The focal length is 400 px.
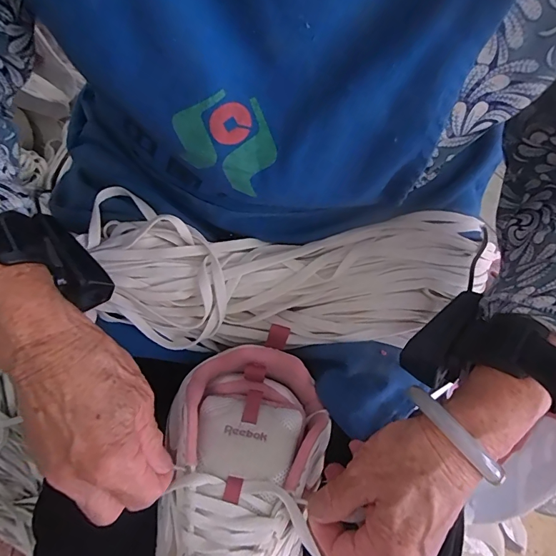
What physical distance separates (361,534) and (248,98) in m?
0.257

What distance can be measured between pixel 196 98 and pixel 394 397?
0.251 m

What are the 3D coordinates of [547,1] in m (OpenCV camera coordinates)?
(0.124, -0.128, 0.185)

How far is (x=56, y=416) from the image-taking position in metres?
0.208

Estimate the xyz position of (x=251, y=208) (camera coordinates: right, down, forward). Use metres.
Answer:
(-0.020, -0.051, 0.293)

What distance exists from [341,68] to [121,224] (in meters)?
0.210

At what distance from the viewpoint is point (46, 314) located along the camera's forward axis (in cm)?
21.0

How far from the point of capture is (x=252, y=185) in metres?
0.270

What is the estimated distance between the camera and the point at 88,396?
0.210 m

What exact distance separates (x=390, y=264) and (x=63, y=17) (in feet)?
0.882

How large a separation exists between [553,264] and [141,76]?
26.1 cm

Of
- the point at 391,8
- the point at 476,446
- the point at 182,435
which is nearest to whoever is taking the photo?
the point at 391,8

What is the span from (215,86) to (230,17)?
36 millimetres

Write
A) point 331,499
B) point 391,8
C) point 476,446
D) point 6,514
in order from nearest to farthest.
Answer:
point 391,8
point 476,446
point 331,499
point 6,514

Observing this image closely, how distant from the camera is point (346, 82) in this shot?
211 mm

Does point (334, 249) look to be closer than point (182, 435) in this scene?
No

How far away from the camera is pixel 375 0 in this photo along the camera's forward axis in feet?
0.590

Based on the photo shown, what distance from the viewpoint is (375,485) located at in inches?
8.56

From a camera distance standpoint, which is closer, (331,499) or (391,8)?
(391,8)

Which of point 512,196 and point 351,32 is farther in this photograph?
point 512,196

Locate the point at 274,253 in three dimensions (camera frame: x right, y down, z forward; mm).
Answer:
(-3, -20, 326)

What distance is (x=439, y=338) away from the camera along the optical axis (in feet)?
0.894

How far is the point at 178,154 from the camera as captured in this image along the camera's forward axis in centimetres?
26.5
